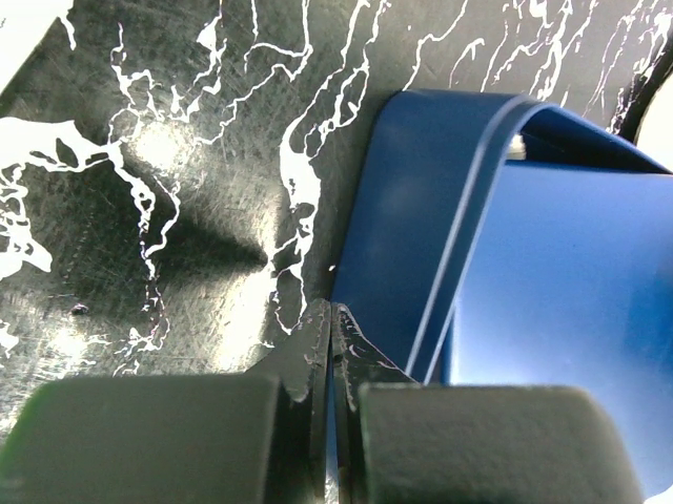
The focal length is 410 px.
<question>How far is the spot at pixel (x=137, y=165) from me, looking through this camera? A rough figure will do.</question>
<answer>122 millimeters</answer>
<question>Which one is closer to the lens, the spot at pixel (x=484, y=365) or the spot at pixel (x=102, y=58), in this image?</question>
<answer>the spot at pixel (x=102, y=58)</answer>
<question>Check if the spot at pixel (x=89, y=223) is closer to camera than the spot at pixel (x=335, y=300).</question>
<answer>yes</answer>
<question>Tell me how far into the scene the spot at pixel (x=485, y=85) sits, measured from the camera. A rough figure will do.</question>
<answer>197 millimeters</answer>
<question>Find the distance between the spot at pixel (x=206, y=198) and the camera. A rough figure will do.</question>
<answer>138 millimeters</answer>
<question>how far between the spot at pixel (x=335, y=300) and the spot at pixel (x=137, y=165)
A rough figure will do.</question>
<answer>96 millimeters</answer>
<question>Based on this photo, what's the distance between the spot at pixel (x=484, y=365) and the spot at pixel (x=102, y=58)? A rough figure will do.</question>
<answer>168 millimeters</answer>
